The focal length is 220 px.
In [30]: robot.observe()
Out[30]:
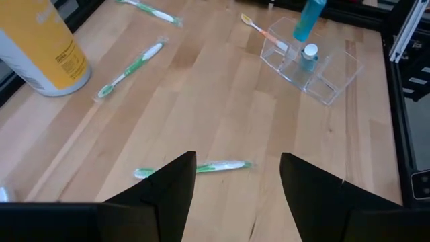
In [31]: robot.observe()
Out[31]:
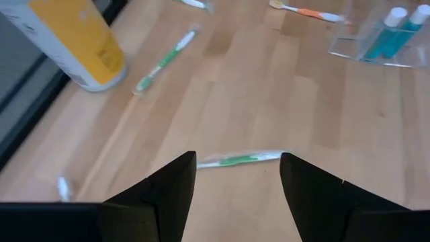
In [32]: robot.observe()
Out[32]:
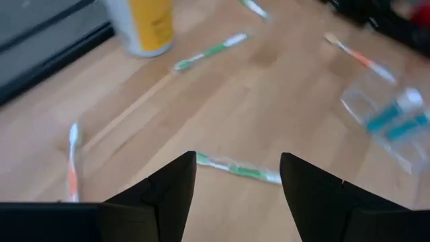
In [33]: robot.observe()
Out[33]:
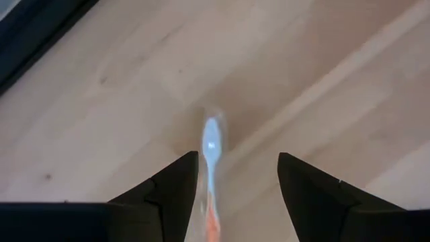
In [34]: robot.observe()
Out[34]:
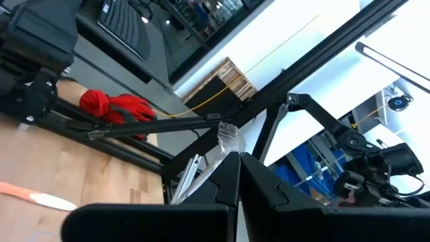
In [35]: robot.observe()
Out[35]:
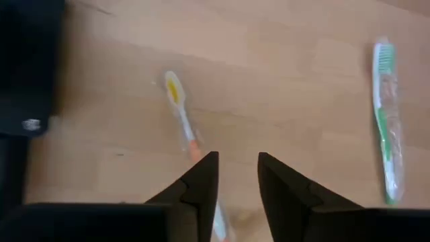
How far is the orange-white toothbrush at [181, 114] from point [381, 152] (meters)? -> 0.228
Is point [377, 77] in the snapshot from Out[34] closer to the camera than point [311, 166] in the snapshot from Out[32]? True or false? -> False
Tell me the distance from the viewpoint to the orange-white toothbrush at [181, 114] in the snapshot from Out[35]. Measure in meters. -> 0.204
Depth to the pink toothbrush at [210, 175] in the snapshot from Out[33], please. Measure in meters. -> 0.169
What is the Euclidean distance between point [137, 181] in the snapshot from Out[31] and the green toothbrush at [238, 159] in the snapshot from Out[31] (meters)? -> 0.164
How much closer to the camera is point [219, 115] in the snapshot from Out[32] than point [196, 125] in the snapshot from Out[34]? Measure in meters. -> 0.086
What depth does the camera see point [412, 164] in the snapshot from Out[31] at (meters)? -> 0.334
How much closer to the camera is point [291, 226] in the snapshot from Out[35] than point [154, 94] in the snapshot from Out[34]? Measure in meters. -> 2.915
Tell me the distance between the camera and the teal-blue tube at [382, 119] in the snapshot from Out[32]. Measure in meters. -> 0.387
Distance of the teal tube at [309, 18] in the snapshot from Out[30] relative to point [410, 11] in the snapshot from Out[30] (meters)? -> 0.347
